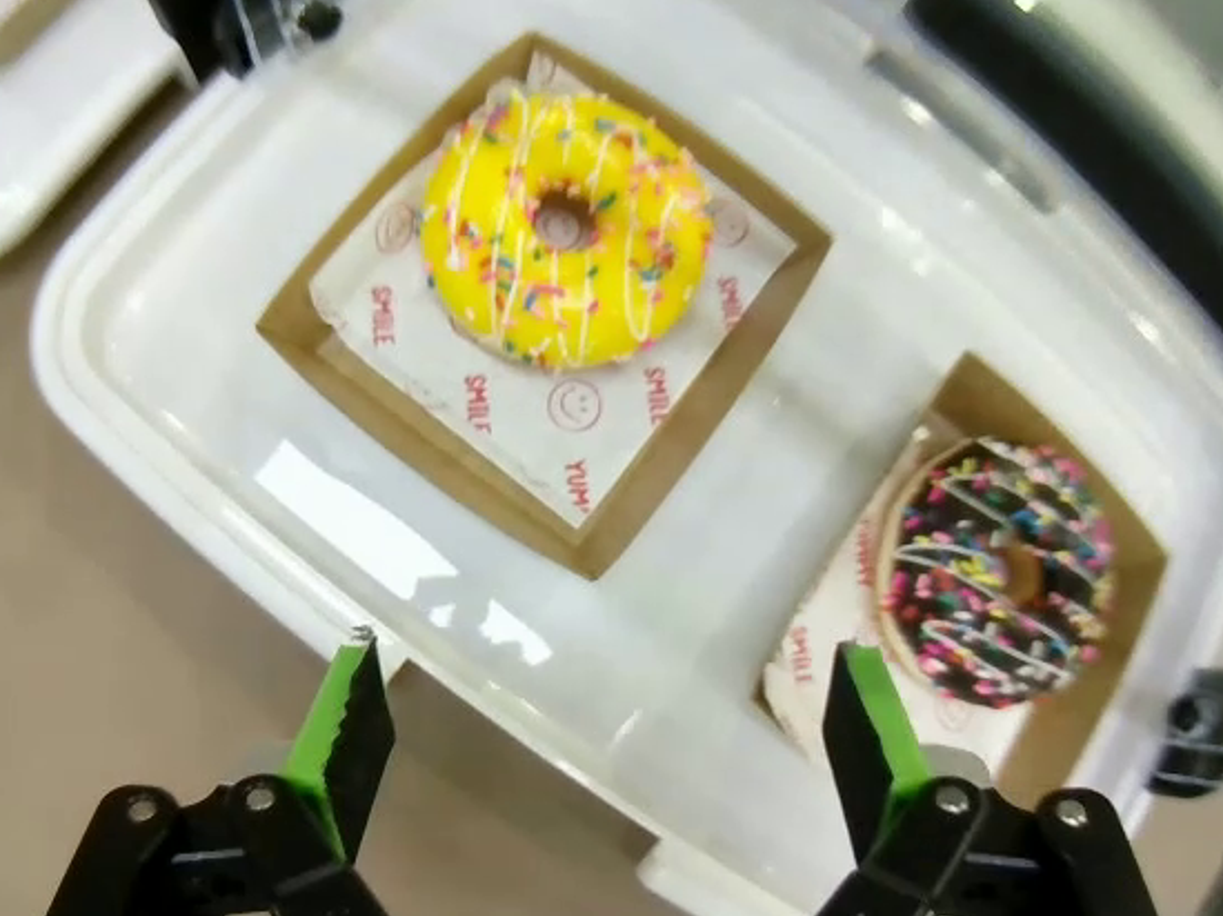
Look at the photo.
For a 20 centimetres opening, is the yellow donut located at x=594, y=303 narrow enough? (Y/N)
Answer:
Y
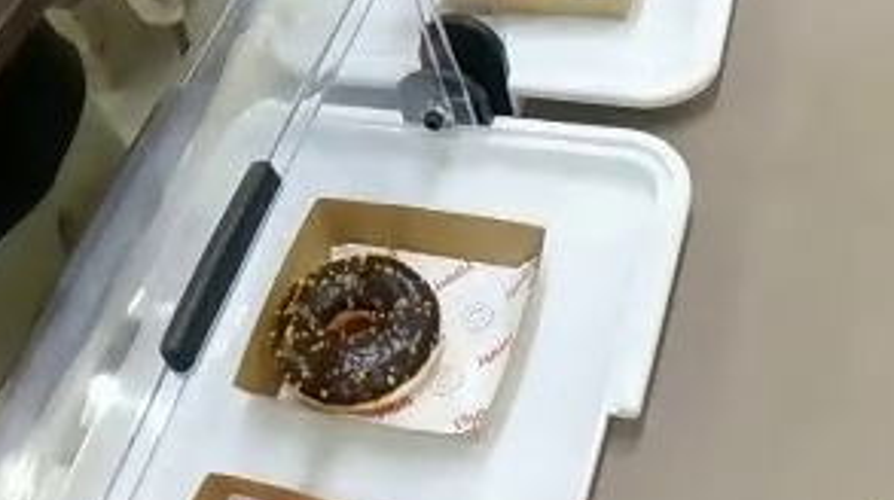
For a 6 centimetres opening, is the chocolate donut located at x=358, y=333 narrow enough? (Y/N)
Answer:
N
